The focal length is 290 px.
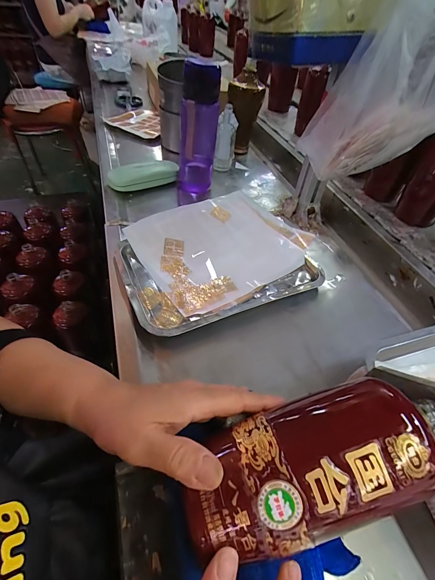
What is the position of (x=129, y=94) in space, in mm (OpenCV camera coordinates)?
(-298, -662, 976)

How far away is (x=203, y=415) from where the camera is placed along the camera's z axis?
0.21 m

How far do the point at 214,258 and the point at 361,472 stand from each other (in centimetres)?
36.5

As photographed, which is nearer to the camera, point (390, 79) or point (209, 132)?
point (390, 79)

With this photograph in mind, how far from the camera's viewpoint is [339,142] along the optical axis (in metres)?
0.39

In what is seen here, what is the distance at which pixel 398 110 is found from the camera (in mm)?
338

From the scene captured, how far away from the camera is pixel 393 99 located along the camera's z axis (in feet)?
1.10

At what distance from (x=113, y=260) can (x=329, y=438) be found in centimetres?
39.2

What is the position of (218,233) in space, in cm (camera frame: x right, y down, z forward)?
(0.1, -10.5, 53.1)

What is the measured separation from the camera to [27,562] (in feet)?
0.56

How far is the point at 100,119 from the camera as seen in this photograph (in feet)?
2.69

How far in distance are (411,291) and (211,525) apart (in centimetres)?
47.1

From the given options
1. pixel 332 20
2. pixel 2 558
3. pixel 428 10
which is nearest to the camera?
pixel 2 558

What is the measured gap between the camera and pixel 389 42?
1.039 ft

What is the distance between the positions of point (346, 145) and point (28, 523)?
0.49 meters

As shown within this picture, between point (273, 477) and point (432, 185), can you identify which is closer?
point (273, 477)

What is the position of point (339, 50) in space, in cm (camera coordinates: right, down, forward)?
(14.8, -29.1, 35.1)

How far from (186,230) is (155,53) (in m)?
0.93

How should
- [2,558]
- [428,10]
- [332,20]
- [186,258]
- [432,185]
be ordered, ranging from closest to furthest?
[2,558] → [428,10] → [332,20] → [186,258] → [432,185]

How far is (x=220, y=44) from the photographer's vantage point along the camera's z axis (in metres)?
1.87

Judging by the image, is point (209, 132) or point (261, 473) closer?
point (261, 473)

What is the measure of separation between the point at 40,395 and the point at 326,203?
0.62 meters

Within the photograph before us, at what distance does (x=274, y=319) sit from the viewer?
0.42 metres
